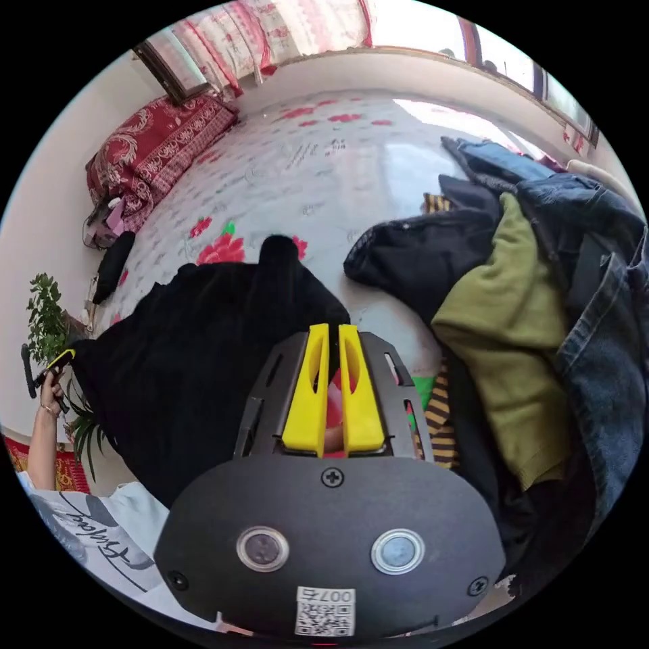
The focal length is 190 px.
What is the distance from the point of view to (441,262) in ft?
0.665

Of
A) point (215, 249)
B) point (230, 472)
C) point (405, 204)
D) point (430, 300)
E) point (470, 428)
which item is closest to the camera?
point (230, 472)

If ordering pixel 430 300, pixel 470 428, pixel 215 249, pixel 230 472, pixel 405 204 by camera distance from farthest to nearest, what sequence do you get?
1. pixel 215 249
2. pixel 405 204
3. pixel 430 300
4. pixel 470 428
5. pixel 230 472

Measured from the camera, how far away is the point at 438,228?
23.6cm

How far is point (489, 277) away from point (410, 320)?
114mm

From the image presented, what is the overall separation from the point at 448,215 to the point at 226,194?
56.7 centimetres

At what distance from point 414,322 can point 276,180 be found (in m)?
0.474

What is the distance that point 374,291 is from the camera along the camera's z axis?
257 millimetres

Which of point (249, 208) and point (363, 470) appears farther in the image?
point (249, 208)

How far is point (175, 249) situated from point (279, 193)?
33.3 centimetres

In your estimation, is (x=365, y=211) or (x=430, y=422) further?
(x=365, y=211)

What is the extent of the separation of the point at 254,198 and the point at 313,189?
0.155 m

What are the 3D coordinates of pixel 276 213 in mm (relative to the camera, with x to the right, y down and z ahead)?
(-104, -248, 342)

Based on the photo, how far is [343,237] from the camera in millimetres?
290

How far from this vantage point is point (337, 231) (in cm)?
29.6

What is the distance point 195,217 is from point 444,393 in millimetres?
723

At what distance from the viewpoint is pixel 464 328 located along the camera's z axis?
16.0 centimetres

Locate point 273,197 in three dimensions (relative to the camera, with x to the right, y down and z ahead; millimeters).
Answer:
(-122, -314, 363)

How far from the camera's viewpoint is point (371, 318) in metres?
0.247

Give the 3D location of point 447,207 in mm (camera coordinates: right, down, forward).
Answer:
(209, -218, 245)

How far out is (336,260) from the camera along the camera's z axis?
28.1 cm

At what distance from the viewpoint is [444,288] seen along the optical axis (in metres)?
0.198

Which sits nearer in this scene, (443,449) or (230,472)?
(230,472)
